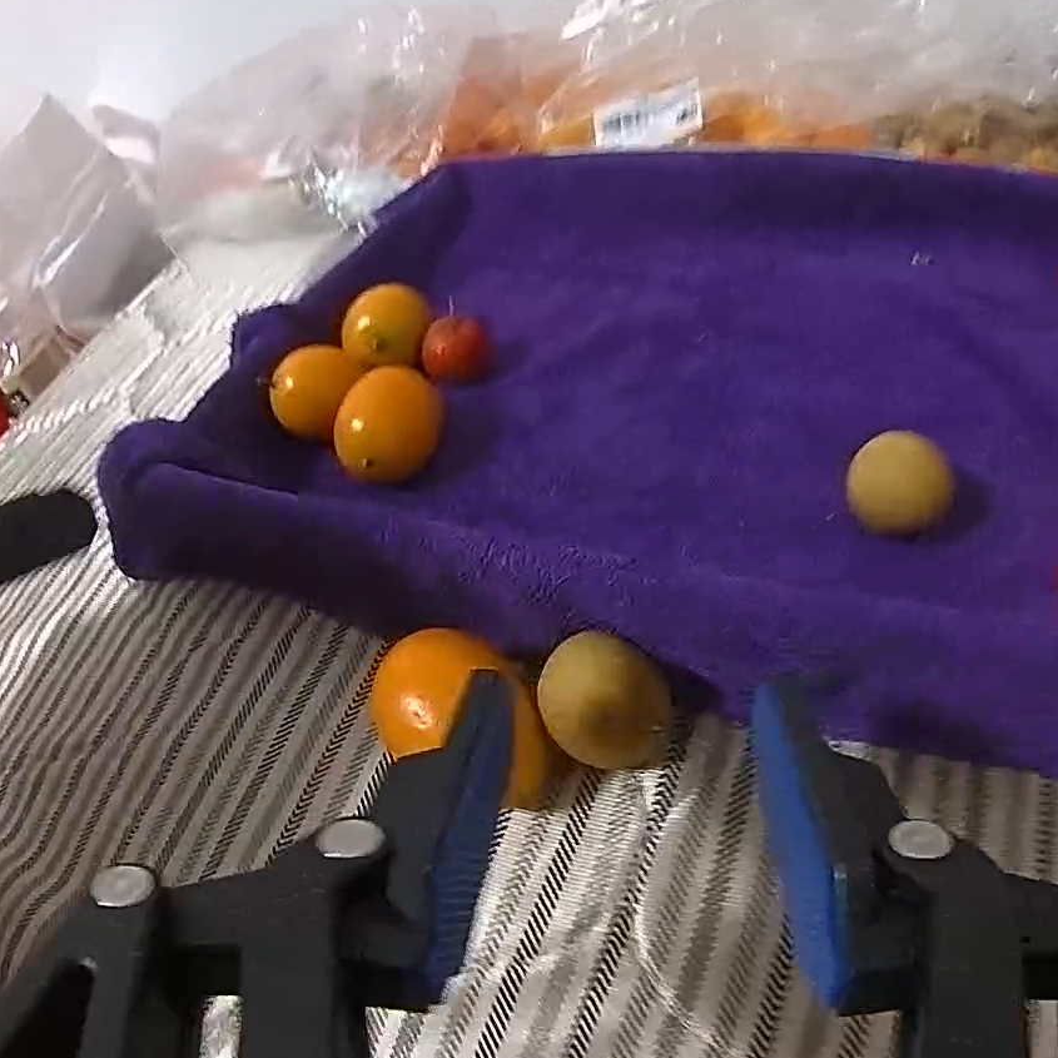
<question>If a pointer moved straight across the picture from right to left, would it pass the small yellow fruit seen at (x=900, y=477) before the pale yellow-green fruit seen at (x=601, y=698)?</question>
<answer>Yes.</answer>
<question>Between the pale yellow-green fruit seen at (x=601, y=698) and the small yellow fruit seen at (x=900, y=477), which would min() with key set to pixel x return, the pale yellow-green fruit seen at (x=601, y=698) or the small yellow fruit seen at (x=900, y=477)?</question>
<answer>The pale yellow-green fruit.</answer>
